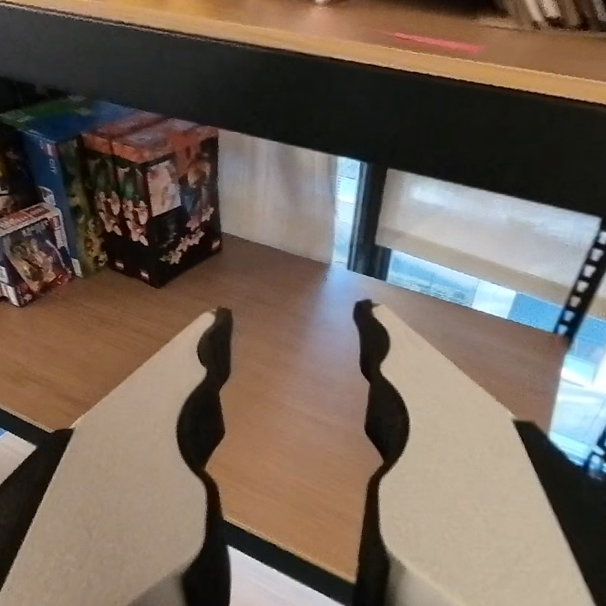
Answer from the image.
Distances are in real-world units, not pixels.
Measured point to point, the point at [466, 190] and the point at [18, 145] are 77.4 cm apart.
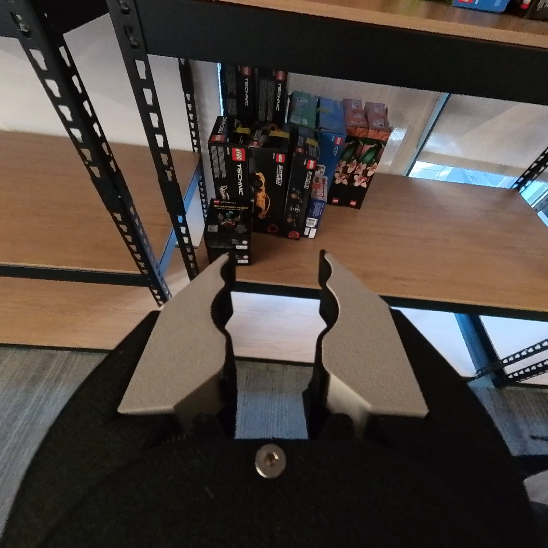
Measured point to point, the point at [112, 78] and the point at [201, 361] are 117.8 cm apart.
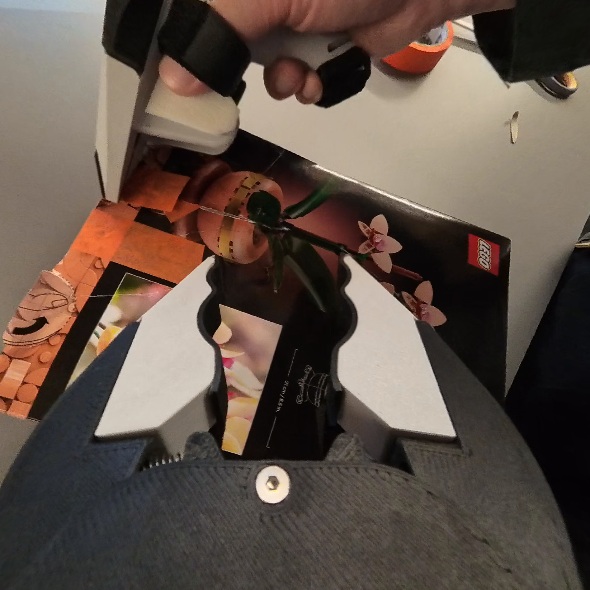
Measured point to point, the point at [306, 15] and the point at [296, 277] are 11.6 cm apart.
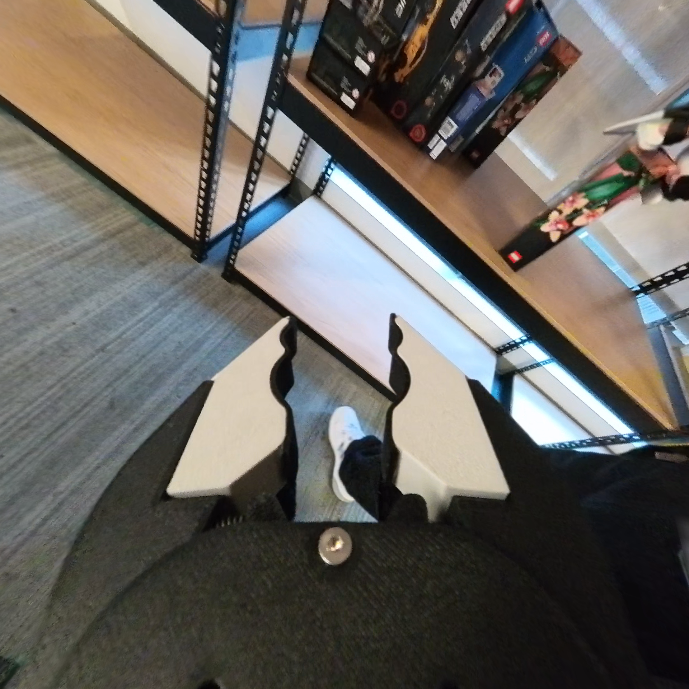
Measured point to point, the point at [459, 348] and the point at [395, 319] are 136.1 cm apart.
